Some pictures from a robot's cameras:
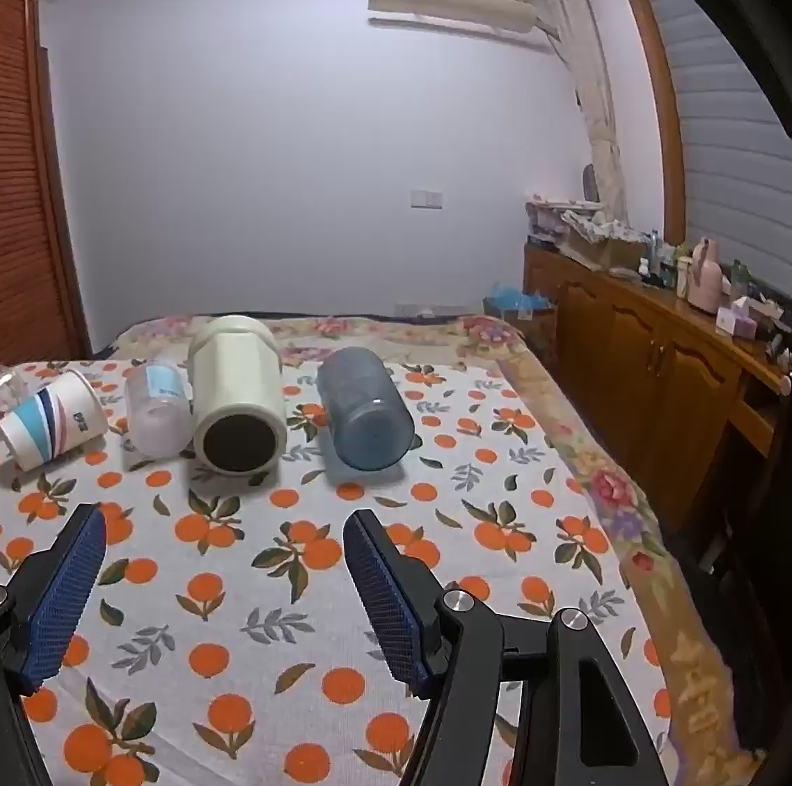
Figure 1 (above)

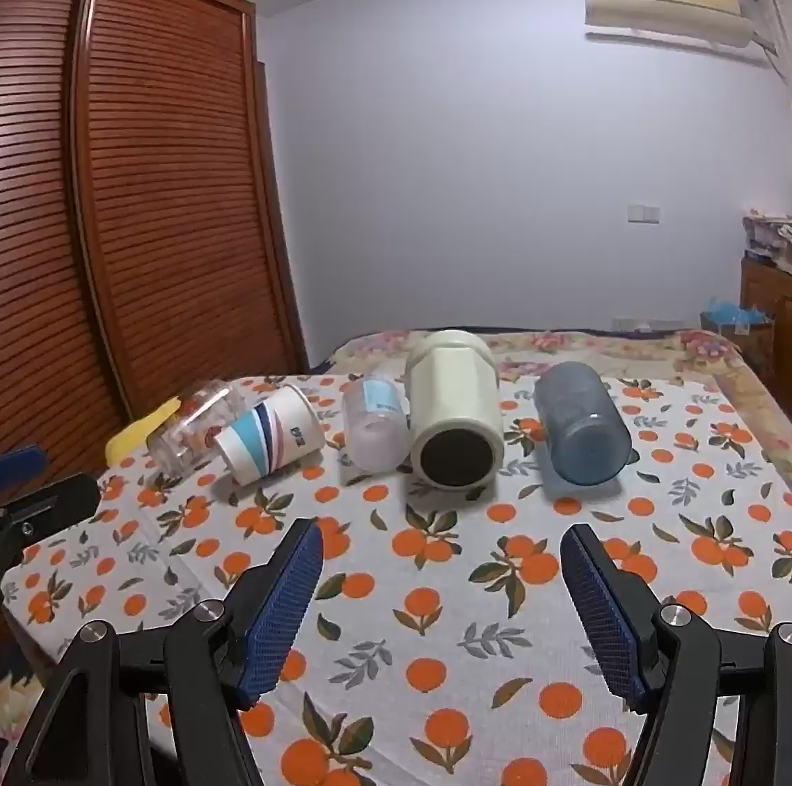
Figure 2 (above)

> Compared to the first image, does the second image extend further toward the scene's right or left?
Left
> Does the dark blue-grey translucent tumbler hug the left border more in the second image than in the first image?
No
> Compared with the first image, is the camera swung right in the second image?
No
